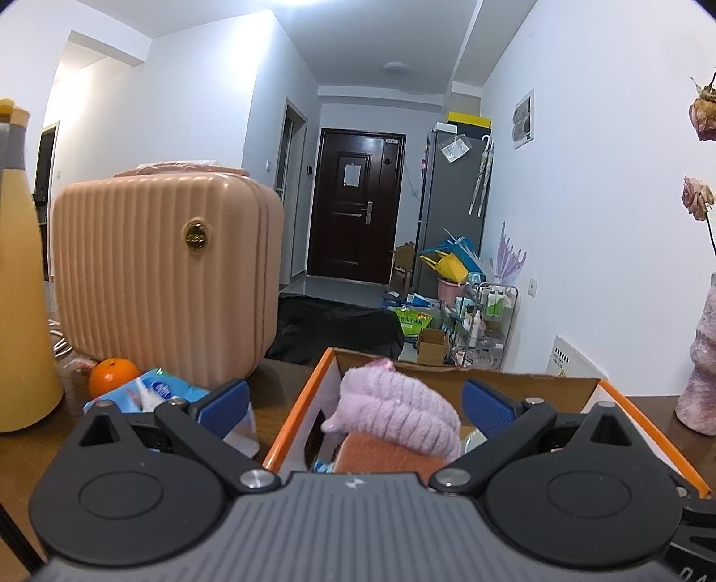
Prompt: Tell me: the spot at pixel (360, 221) or the spot at pixel (597, 380), which is nearer the camera?
Response: spot at pixel (597, 380)

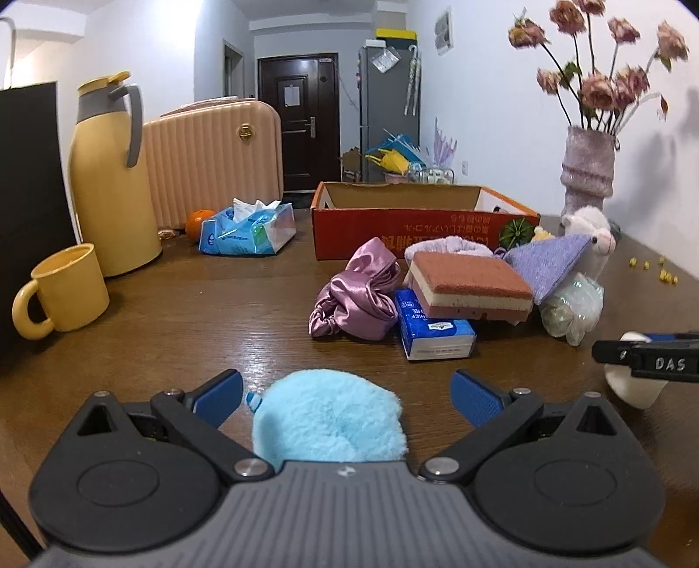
Prompt: Tell me: the spot at pixel (433, 29) or the spot at pixel (328, 177), which is nearer the camera?
Response: spot at pixel (433, 29)

